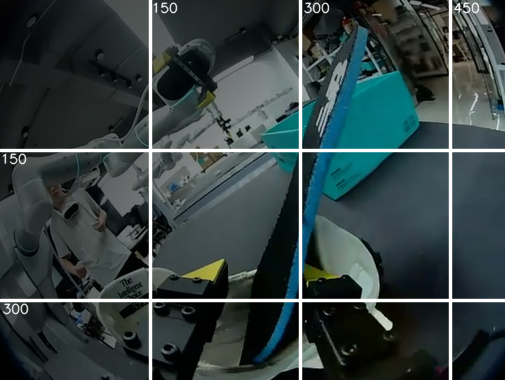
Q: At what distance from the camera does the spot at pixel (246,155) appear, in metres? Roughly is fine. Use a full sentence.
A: Measured from the camera, the spot at pixel (246,155) is 1.6 metres away.
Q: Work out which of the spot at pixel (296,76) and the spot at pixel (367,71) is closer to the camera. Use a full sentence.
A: Of the spot at pixel (296,76) and the spot at pixel (367,71), nearest the camera position is the spot at pixel (367,71).
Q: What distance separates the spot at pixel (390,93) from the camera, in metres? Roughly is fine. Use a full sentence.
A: Measured from the camera, the spot at pixel (390,93) is 0.3 metres away.
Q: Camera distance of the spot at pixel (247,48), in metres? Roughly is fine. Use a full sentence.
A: The estimated depth of the spot at pixel (247,48) from the camera is 4.0 metres.
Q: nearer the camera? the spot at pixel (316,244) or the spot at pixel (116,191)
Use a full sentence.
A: Of the spot at pixel (316,244) and the spot at pixel (116,191), the camera is closer to the spot at pixel (316,244).
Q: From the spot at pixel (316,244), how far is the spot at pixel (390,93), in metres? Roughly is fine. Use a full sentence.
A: Measured in 3D, the distance from the spot at pixel (316,244) to the spot at pixel (390,93) is 0.4 metres.
